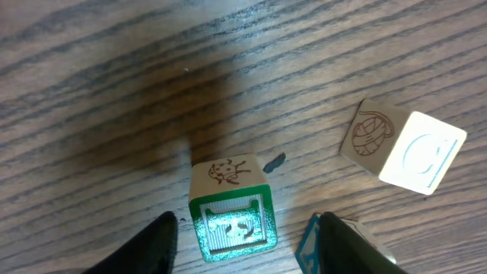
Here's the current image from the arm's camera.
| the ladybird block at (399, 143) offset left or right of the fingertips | Right by 5.9 cm. |
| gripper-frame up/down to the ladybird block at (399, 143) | Up by 3.0 cm. |
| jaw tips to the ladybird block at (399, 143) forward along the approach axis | 1.1 cm. |
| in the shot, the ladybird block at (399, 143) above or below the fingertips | Above. |
